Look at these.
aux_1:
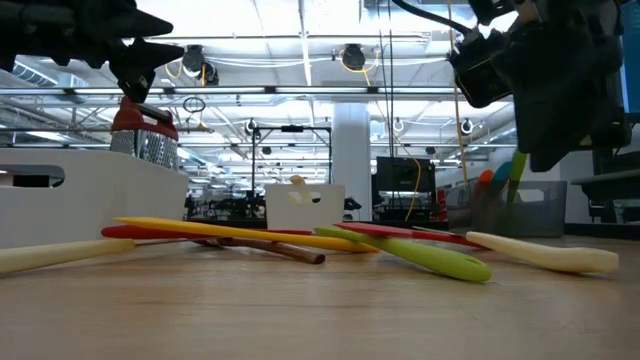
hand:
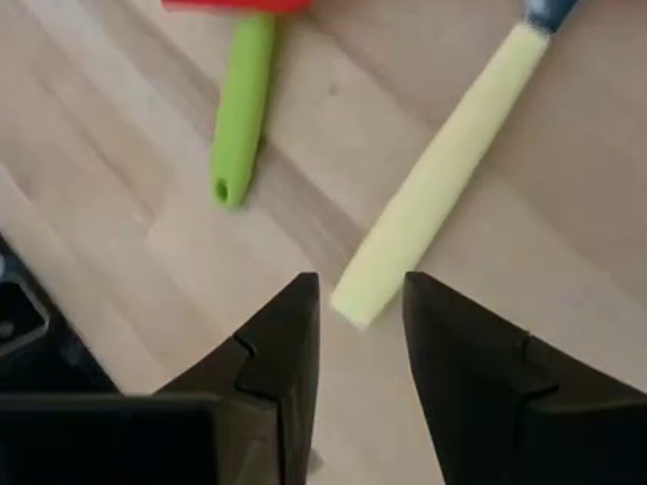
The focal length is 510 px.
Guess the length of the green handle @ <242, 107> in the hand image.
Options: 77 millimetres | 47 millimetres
77 millimetres
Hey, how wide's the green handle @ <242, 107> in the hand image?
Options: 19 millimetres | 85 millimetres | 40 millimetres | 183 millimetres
19 millimetres
